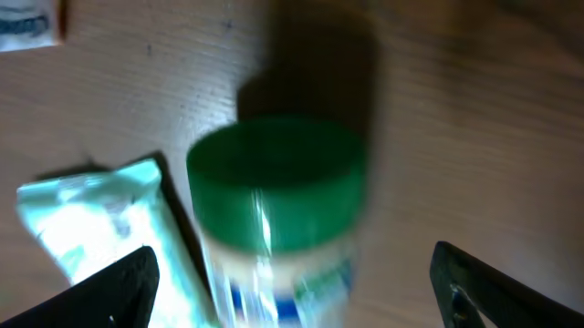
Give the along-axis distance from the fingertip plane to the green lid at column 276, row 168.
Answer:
0.6in.
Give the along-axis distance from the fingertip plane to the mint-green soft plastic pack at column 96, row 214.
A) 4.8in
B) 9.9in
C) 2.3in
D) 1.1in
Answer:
C) 2.3in
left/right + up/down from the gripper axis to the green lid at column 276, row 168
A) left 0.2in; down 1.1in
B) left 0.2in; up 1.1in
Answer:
B) left 0.2in; up 1.1in
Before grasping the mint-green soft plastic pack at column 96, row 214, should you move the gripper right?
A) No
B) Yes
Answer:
A) No
